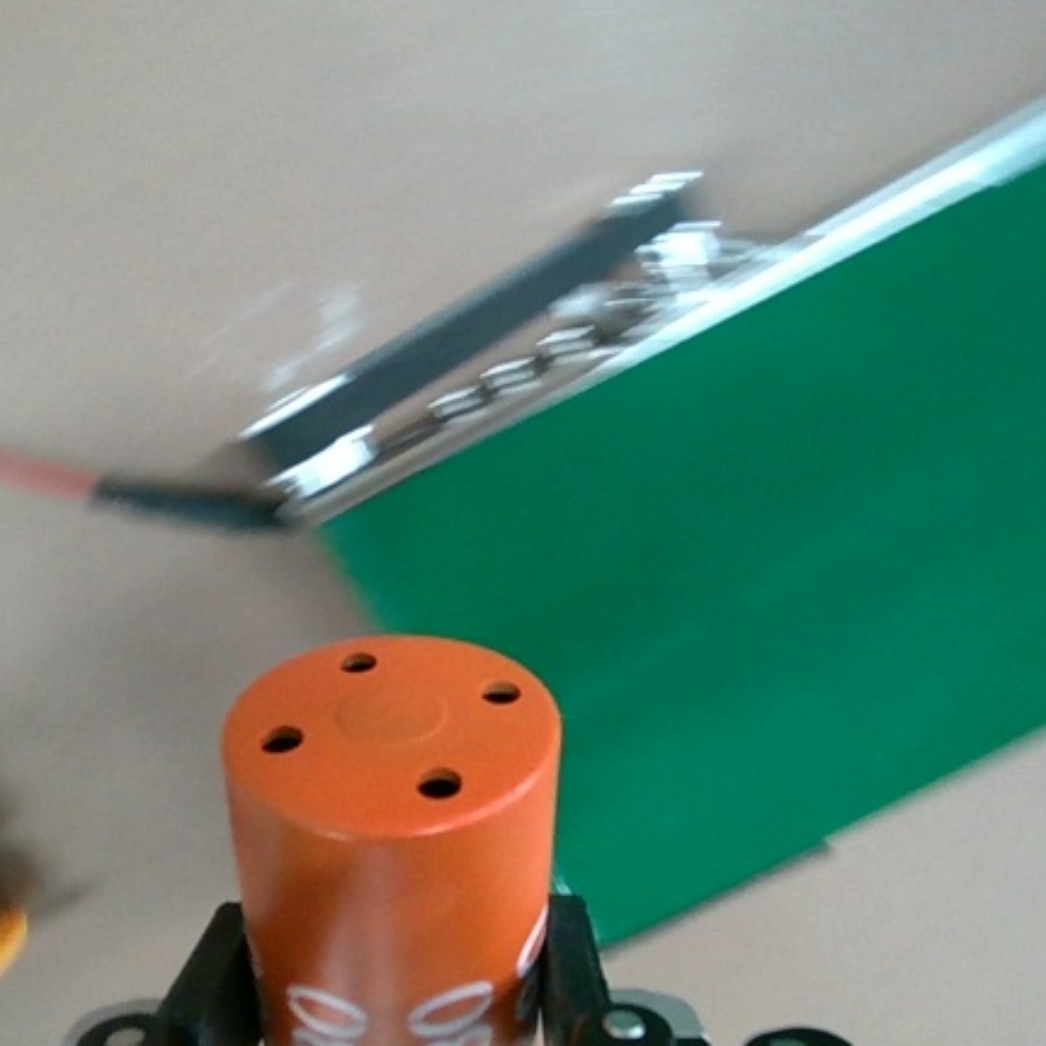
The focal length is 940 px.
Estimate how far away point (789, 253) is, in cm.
20.7
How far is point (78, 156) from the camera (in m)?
0.244
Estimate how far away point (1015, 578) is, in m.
0.237
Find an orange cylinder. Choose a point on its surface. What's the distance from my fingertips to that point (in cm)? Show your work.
Where the fingertips would meet: at (402, 948), depth ~ 16.4 cm
Orange cylinder: at (391, 758), depth ~ 11.7 cm
Forward = object depth - fingertip depth = 11.7 - 16.4 = -4.7 cm
Right of the fingertips ~ 0.2 cm
Down from the fingertips ~ -4.2 cm
Straight-line distance = sqrt(forward**2 + right**2 + down**2) = sqrt((-4.7)**2 + 0.2**2 + (-4.2)**2) = 6.3 cm
